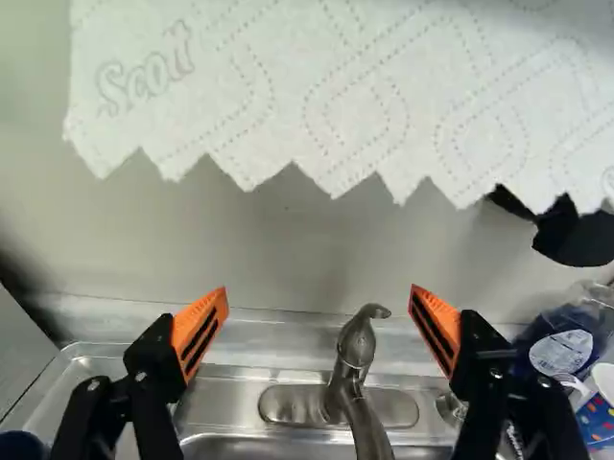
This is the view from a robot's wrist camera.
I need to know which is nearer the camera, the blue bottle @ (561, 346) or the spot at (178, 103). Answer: Should be the spot at (178, 103).
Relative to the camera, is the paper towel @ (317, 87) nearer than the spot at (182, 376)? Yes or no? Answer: Yes
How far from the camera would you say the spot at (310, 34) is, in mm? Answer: Around 62 millimetres.
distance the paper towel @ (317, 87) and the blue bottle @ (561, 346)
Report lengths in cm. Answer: Around 51.6 centimetres, point to point.
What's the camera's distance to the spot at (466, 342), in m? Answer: That's 0.113 metres.
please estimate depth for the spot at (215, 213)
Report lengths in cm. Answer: Approximately 30.8 centimetres.
